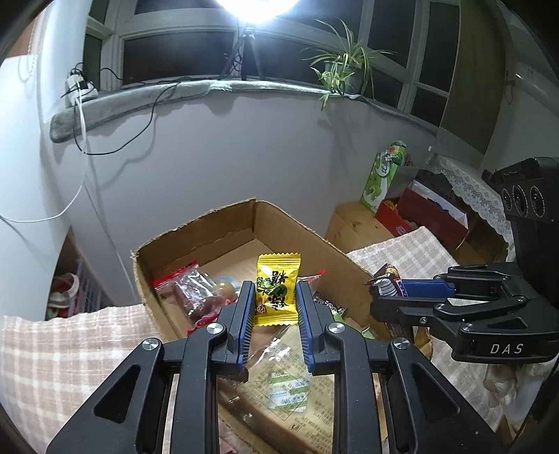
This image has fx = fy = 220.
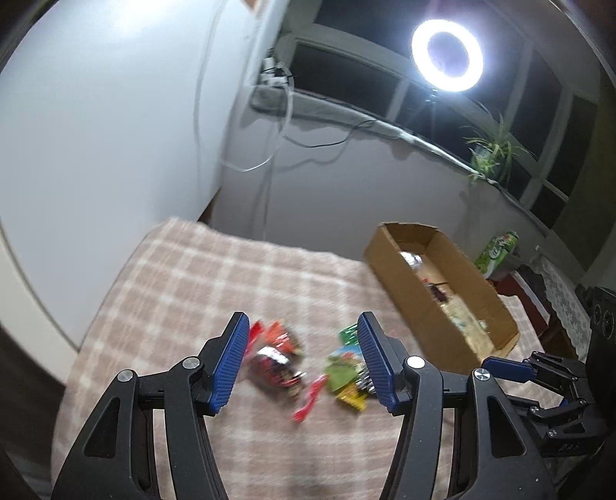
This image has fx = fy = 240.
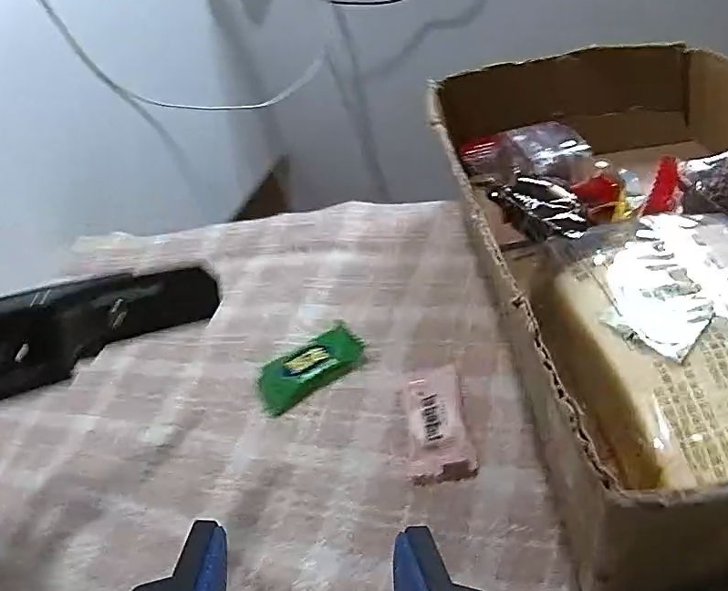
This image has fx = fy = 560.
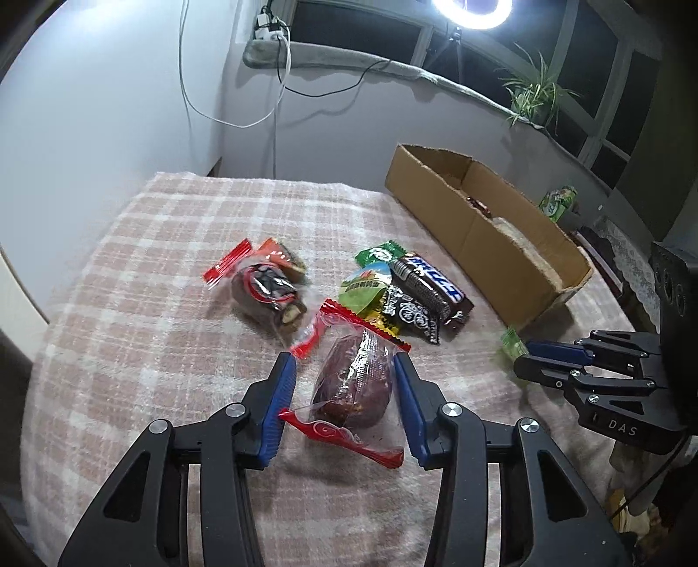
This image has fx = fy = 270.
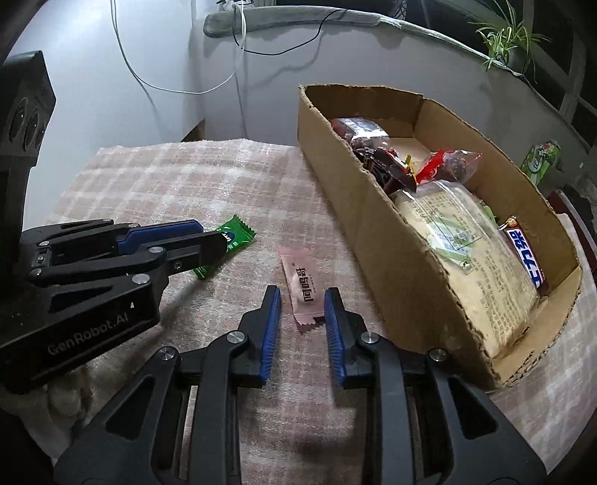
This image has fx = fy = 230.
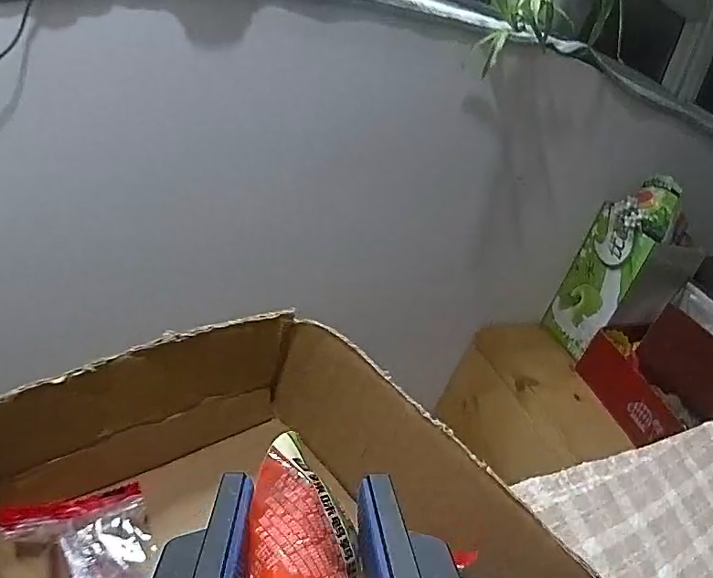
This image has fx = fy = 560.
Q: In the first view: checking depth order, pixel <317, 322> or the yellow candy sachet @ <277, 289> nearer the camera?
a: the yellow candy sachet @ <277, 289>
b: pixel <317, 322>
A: b
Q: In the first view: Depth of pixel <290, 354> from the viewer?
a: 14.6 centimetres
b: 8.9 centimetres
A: a
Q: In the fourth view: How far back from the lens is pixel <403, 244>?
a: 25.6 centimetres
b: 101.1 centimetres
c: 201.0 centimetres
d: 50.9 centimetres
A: a
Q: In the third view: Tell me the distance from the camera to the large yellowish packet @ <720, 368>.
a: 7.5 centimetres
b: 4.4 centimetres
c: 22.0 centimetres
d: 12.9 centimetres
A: d
